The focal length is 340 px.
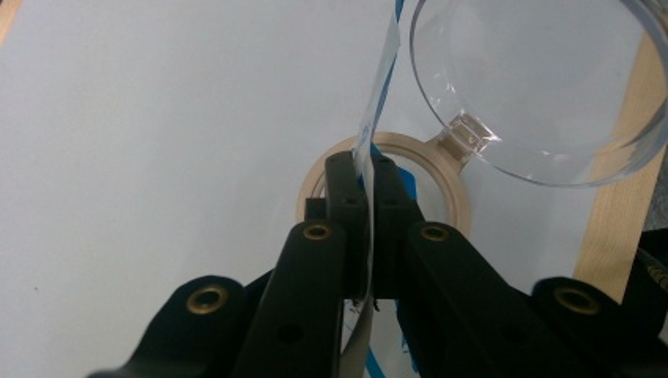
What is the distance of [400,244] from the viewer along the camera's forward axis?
8.5 centimetres

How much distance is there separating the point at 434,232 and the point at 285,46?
0.786 ft

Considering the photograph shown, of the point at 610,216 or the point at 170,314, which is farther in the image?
the point at 610,216

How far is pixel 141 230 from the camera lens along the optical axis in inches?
10.48

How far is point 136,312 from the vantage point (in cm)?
25.8

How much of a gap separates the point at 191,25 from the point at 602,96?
32.6 centimetres

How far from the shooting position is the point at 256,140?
0.874 ft

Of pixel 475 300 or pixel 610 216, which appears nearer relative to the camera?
pixel 475 300

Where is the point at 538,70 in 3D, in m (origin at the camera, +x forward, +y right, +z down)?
(0.253, 0.152, -0.089)

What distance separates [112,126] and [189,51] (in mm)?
89

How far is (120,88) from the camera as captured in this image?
0.285 metres

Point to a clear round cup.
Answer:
(538,81)

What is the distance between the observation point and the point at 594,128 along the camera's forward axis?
245 millimetres

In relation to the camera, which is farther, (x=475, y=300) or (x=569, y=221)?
(x=569, y=221)

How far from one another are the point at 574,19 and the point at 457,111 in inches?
7.77

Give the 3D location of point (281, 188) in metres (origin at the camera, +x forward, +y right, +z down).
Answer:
(0.259, -0.040, -0.001)

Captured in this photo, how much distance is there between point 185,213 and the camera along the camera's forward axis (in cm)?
26.4

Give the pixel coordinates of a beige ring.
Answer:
(459, 196)

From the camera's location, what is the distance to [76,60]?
0.293 meters
